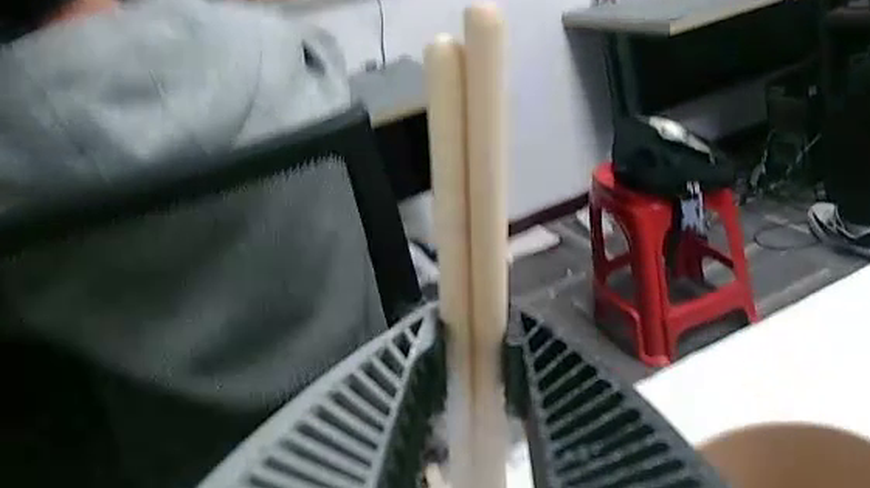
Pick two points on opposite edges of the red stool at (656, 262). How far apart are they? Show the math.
Real span ≈ 39.3 cm
Edge pixels: (594, 266), (744, 258)
Apparent span = √((744 − 594)² + (266 − 258)²) = 150 px
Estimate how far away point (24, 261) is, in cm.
55.5
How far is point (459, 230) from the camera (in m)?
0.119
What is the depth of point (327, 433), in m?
0.095
